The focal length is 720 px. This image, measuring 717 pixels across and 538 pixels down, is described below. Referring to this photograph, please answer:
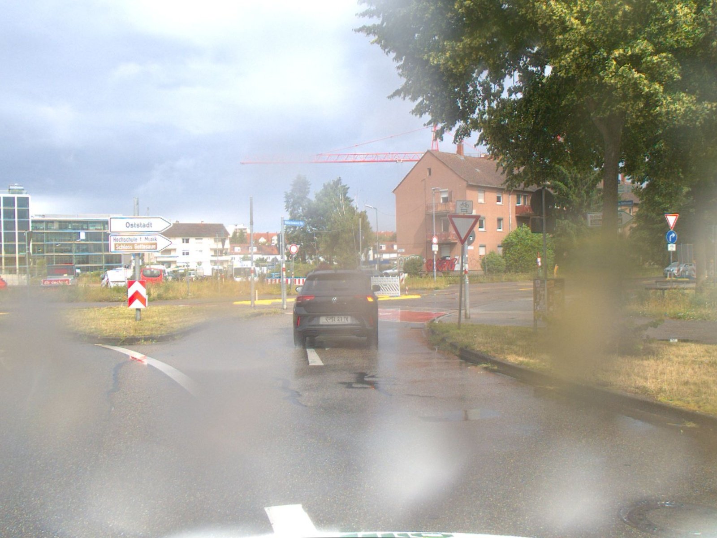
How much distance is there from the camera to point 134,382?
10.2 metres

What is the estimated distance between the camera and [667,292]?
71.2 feet

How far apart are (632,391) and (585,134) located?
24.7 feet

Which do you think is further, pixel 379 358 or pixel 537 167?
pixel 537 167

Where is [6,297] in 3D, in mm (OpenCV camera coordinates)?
(-20854, 1621, 42845)

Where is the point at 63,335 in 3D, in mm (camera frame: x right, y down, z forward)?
(-7707, 1645, 18943)

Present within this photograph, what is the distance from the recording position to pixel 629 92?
9.30 meters

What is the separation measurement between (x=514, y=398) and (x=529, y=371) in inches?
82.9

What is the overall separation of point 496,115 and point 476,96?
2.36 ft

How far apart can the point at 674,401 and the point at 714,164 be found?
8543 millimetres

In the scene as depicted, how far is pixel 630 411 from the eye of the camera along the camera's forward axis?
8128mm

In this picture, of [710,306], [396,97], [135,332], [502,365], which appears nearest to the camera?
[502,365]

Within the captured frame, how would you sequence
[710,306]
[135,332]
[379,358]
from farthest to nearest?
[710,306], [135,332], [379,358]

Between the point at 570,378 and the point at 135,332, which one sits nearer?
the point at 570,378

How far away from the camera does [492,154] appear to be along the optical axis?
52.1 feet

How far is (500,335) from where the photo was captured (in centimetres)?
1589

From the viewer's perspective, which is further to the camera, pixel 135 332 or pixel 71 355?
pixel 71 355

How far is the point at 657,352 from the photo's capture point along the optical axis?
1187 cm

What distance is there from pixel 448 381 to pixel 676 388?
9.43 ft

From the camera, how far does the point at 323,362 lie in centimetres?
1417

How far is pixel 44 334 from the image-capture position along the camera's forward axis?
64.0ft

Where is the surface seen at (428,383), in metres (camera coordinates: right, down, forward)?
(0.96, 1.51, 9.95)

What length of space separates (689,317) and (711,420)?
43.2 ft
